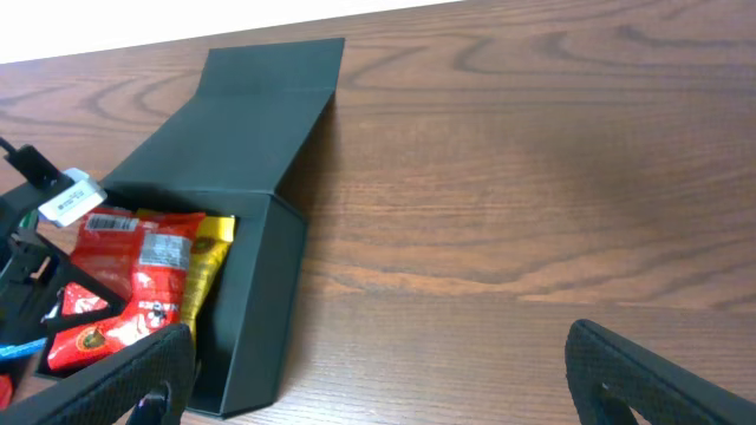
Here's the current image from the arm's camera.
1. From the jaws, how far left or right is the yellow plastic packet located at x=214, y=240? Measure in inches.
6.7 in left
2. Along the gripper's pointing direction, would the yellow plastic packet located at x=214, y=240 lie beyond a 7 in advance?
yes
